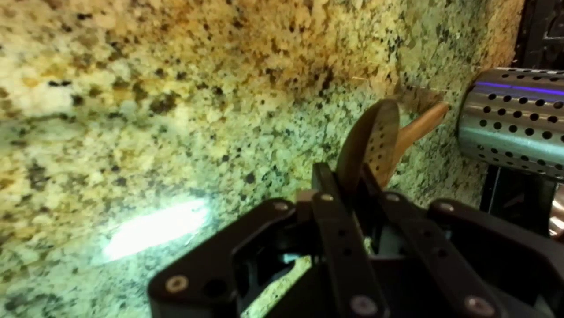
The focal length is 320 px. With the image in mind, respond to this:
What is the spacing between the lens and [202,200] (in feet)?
0.715

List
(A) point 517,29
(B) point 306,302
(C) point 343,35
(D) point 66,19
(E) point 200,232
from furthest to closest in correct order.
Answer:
(A) point 517,29
(C) point 343,35
(E) point 200,232
(D) point 66,19
(B) point 306,302

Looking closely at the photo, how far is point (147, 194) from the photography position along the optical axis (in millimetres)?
195

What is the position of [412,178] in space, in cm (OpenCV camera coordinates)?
(14.7, 2.2, 37.0)

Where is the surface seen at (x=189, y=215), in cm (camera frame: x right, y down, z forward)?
(-6.3, 3.7, 21.5)

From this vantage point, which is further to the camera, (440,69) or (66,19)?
(440,69)

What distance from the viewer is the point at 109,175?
7.06 inches

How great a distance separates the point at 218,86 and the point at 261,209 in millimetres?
112

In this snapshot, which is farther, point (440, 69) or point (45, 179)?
point (440, 69)

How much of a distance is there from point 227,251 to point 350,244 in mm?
35

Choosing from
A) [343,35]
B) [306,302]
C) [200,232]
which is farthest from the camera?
[343,35]

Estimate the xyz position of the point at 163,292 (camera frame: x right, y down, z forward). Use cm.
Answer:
(-3.0, 3.2, 7.9)

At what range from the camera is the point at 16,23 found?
0.140m

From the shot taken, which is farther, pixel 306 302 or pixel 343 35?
pixel 343 35

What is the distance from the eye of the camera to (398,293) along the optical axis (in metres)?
0.081

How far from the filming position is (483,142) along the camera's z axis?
1.227 feet

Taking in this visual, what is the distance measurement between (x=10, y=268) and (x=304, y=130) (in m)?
0.195

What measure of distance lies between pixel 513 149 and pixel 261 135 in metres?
0.291

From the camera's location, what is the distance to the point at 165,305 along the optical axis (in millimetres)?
77

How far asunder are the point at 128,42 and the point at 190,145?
6.6cm

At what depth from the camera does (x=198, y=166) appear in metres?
0.209

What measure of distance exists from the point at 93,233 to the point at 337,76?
0.200 m

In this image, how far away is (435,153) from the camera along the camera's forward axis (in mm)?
384
